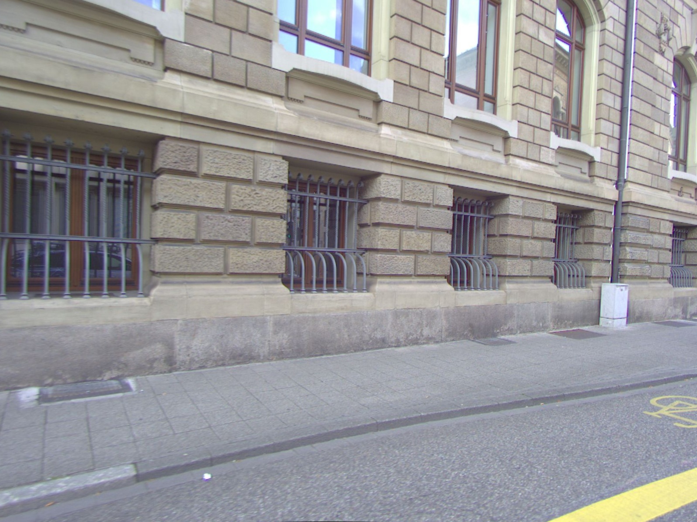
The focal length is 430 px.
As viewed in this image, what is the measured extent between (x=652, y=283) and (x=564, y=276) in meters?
3.00

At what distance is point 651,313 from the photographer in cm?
1195

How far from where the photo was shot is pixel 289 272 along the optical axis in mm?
6095

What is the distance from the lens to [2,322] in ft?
13.2

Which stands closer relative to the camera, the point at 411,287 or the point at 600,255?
the point at 411,287

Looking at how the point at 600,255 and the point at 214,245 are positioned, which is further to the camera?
the point at 600,255

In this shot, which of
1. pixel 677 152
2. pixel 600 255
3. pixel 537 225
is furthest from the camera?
pixel 677 152

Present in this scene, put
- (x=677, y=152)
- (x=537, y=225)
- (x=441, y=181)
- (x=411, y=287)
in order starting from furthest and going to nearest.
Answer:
(x=677, y=152), (x=537, y=225), (x=441, y=181), (x=411, y=287)

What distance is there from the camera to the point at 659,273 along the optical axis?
1420cm

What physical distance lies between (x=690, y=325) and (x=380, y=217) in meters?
9.00

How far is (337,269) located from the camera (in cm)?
731

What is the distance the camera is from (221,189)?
5.35 m

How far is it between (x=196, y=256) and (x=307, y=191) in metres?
2.03

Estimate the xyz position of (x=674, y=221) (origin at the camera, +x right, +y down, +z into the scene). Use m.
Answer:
(10.26, -1.19, 13.99)

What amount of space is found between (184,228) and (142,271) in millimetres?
877

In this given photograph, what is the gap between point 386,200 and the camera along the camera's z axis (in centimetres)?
679

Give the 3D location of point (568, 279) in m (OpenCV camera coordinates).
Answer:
(5.38, 0.44, 10.77)

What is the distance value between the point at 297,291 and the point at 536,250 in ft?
19.0

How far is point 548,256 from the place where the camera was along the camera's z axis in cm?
1021

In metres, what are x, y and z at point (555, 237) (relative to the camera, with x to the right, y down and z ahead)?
(5.20, -0.57, 11.07)

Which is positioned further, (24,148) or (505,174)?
(505,174)

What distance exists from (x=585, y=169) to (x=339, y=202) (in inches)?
270

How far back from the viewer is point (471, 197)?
29.0ft
